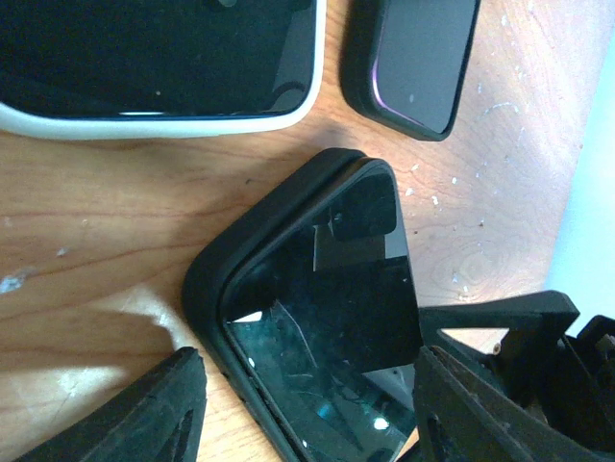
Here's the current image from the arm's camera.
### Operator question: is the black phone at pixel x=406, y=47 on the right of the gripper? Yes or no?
Yes

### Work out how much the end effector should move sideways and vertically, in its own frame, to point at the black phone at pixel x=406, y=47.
Right: 3.2 cm, up: 7.5 cm

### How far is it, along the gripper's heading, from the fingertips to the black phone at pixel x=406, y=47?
Approximately 6.8 cm

